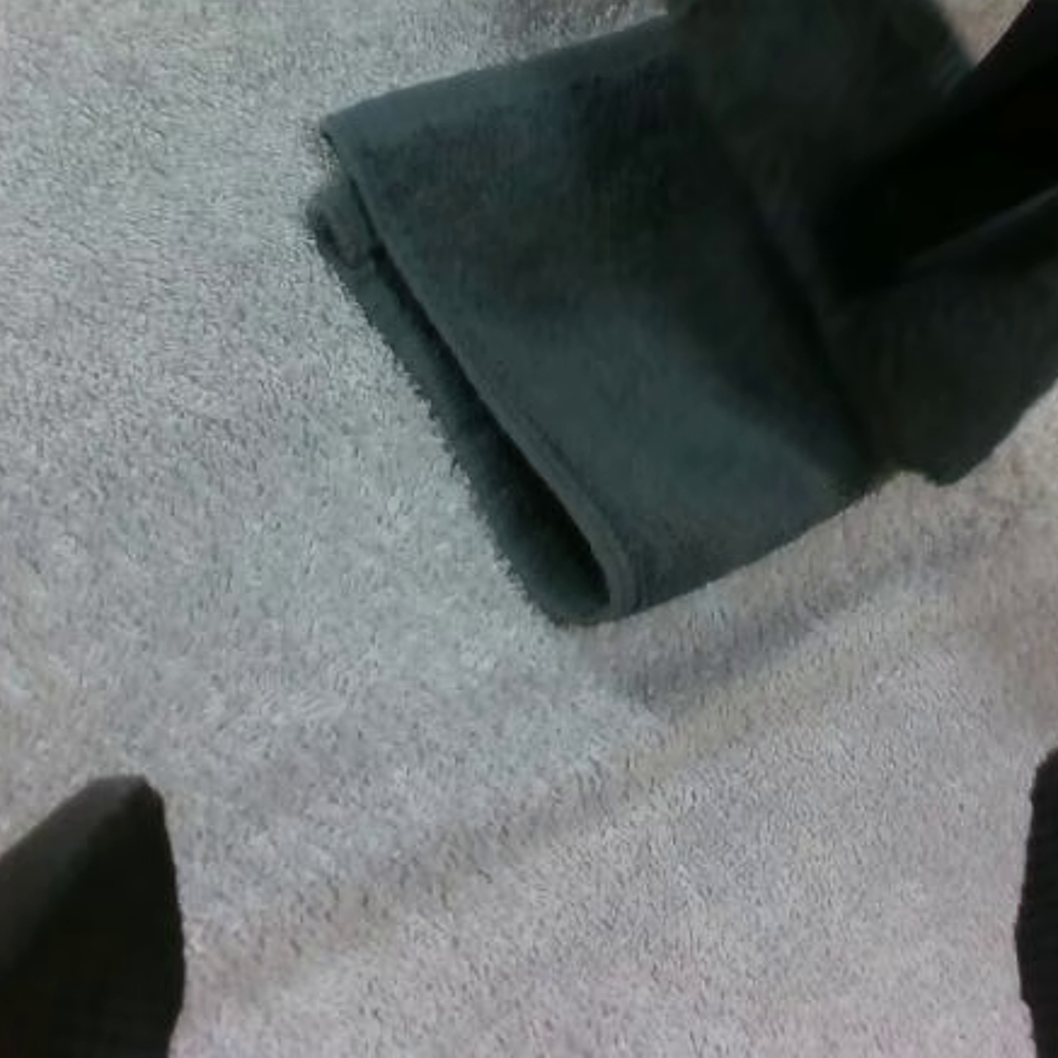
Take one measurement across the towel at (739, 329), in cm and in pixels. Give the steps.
True span ≈ 13.5 cm
Edges: (589, 43), (836, 512)
Span in the image = √((836 − 589)² + (512 − 43)²) = 530 px
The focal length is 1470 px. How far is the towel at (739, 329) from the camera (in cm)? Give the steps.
Distance = focal length × true span / span in the image = 1470 × 13.5 / 530 = 37.4 cm
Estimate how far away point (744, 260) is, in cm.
37.9
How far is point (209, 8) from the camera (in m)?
0.346
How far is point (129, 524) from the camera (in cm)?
30.3
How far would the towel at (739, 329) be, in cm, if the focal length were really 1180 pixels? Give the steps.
Distance = focal length × true span / span in the image = 1180 × 13.5 / 530 = 30.1 cm
